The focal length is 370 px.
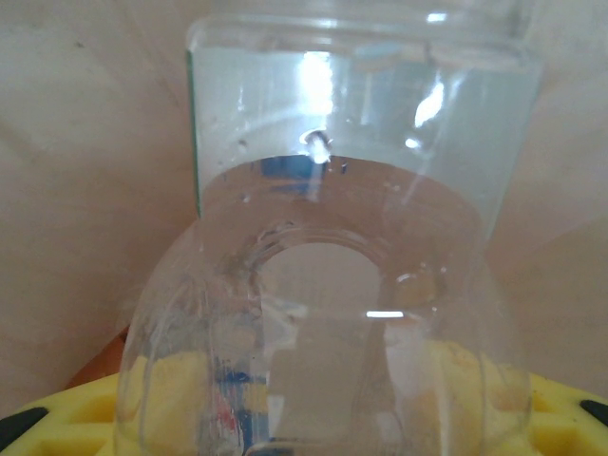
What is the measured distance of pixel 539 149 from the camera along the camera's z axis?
303 mm

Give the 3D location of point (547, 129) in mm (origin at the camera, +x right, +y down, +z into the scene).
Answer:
(201, -81, 305)

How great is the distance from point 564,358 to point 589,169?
0.153 metres

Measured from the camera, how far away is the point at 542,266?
28.4cm

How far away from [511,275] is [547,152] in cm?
10.9

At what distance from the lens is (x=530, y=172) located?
29.9 centimetres

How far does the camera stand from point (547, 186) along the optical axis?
0.298m

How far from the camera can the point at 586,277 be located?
0.931 ft

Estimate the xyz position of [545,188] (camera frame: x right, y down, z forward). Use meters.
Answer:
(0.194, -0.031, 0.297)

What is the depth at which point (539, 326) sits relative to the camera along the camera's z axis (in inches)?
10.75

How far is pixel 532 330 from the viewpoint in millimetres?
272

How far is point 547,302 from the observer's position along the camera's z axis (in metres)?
0.277

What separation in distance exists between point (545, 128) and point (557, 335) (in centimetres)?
16.5

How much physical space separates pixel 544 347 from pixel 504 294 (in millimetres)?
47

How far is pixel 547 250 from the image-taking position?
286 mm

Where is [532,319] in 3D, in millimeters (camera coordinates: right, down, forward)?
(169, 68, 274)
